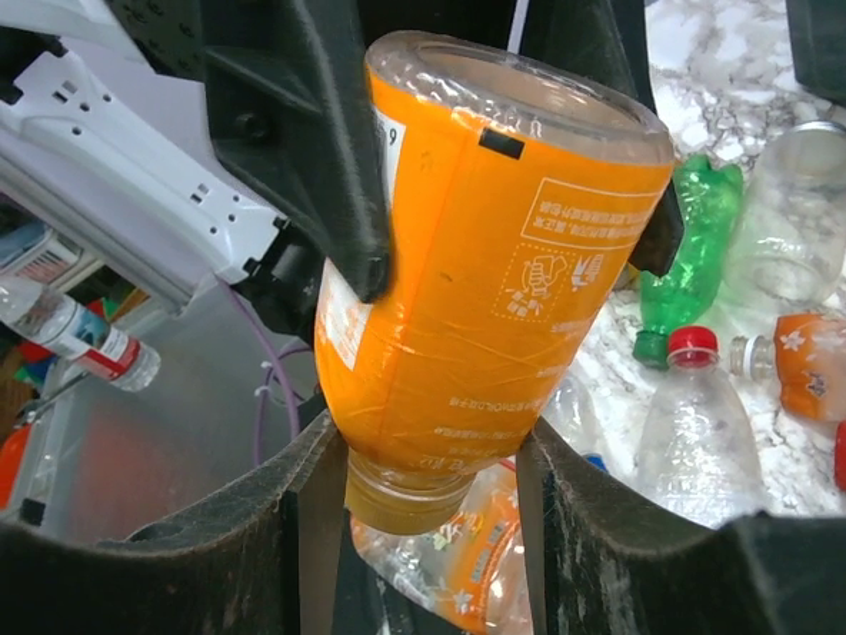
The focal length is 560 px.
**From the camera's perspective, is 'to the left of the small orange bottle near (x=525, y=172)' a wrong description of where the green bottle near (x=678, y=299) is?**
yes

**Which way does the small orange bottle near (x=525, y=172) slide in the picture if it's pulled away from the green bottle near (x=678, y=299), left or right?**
left

